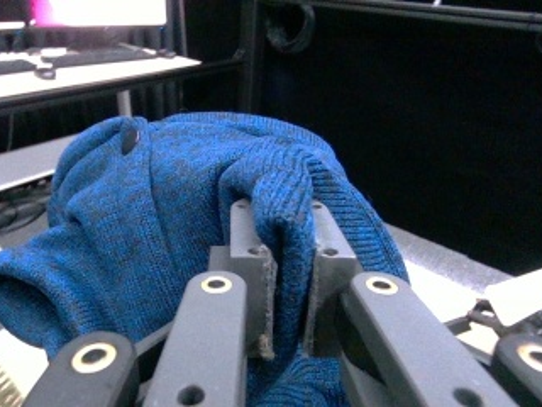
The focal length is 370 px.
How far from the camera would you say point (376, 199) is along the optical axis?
1562 mm

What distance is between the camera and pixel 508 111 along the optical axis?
1.170m

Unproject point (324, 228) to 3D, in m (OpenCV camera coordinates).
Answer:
(0.013, 0.006, 0.095)

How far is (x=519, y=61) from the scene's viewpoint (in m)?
1.102

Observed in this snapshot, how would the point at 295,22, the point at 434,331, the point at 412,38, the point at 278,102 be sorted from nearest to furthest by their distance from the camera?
the point at 434,331 < the point at 412,38 < the point at 295,22 < the point at 278,102

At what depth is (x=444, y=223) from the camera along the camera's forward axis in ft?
4.704

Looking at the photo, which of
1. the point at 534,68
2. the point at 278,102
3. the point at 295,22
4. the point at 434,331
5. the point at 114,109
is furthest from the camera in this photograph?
the point at 114,109

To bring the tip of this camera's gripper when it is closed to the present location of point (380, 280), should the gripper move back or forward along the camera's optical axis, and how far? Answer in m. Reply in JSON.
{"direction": "back", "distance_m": 0.036}

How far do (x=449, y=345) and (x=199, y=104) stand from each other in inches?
67.69

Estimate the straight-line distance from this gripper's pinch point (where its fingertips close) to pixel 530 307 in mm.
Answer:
430

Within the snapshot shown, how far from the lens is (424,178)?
1.410 metres

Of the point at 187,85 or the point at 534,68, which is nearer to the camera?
the point at 534,68

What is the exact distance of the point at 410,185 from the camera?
4.762ft

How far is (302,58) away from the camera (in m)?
1.503

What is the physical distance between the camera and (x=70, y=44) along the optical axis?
1504 mm

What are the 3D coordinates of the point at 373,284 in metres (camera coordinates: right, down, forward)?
(0.021, 0.016, 0.077)

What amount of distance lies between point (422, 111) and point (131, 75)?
998mm

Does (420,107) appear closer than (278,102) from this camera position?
Yes

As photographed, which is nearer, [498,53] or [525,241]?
[498,53]

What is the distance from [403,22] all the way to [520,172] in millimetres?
608

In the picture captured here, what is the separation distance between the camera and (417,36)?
4.024 ft

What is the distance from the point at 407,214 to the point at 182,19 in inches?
47.41

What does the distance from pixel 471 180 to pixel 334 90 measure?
596mm

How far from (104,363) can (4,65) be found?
1.484 m

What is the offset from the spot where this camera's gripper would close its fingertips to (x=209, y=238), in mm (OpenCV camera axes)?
(-23, 6, 14)

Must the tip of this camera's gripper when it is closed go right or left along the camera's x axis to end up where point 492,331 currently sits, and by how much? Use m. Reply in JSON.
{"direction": "right", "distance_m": 0.273}

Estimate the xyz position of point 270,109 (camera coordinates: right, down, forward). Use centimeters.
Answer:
(-0.7, -43.4, 169.8)
